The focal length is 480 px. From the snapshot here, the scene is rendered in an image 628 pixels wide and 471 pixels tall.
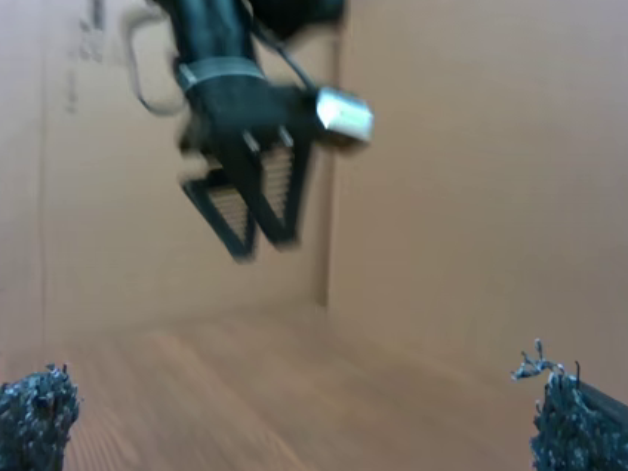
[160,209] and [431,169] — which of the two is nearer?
[431,169]

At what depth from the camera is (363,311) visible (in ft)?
3.460

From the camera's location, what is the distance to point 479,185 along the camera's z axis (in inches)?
31.25

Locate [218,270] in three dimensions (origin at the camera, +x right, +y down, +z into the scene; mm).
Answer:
(-214, 77, 1079)

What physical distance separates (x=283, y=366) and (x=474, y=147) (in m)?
0.491

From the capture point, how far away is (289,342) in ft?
3.092

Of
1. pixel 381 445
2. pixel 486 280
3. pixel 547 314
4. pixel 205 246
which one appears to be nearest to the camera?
pixel 381 445

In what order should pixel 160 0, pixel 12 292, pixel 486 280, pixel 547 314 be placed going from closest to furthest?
pixel 160 0
pixel 547 314
pixel 486 280
pixel 12 292

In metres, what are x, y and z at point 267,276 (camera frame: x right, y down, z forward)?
(-0.111, 0.097, 1.152)

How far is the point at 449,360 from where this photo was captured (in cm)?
85.6

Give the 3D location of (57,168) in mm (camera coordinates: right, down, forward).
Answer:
(-471, -124, 869)

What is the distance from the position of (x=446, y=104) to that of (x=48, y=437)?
855mm

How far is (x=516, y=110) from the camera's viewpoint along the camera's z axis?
2.402 ft

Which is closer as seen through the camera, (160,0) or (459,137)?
(160,0)

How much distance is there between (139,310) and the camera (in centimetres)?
99.1

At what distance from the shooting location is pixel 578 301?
26.04 inches

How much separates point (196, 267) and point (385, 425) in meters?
0.567

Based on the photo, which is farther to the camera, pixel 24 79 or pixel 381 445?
pixel 24 79

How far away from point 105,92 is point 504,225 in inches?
29.70

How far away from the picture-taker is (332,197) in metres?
1.143

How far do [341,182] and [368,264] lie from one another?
0.206 meters

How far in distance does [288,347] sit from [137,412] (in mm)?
323

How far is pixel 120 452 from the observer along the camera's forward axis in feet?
1.849
